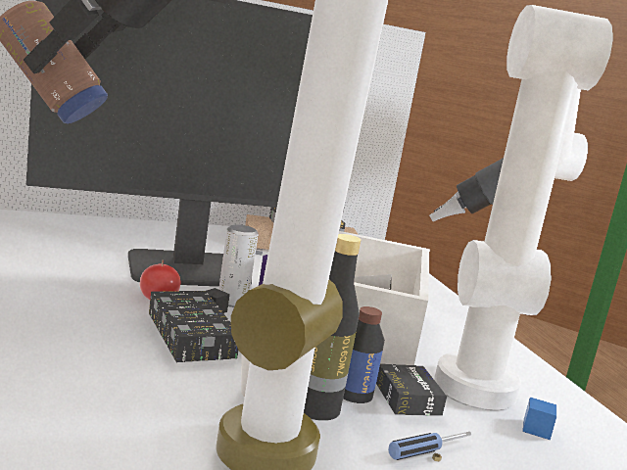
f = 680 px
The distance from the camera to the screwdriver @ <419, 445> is 79.4 centimetres.
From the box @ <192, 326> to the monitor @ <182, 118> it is 42.2 centimetres.
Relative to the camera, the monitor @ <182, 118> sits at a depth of 120.9 centimetres.
